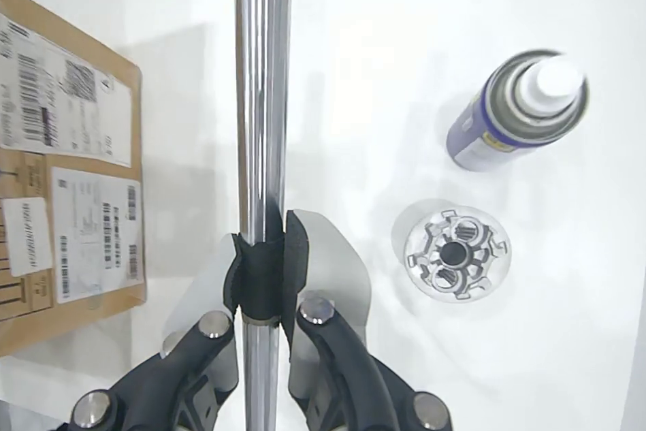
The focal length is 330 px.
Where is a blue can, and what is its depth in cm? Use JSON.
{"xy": [534, 97], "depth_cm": 13.6}
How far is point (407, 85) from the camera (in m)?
0.251
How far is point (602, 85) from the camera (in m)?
0.211
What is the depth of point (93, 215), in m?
0.266
